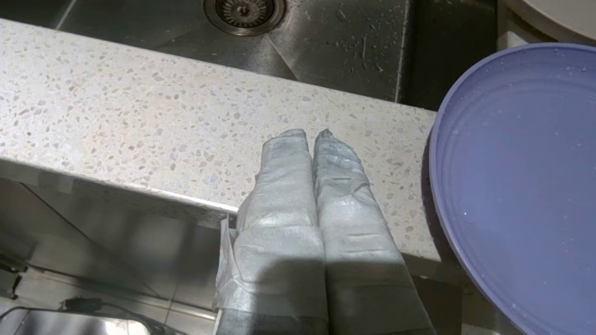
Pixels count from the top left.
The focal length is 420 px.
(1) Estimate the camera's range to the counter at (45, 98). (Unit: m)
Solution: ~0.258 m.
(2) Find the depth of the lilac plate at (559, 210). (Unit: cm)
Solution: ~25.1 cm.
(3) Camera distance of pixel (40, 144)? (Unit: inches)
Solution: ~9.6 in.
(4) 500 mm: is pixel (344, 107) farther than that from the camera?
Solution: No.
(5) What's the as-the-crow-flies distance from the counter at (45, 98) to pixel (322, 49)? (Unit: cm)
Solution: ~40.3 cm.
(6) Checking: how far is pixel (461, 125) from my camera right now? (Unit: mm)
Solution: ~260 mm.
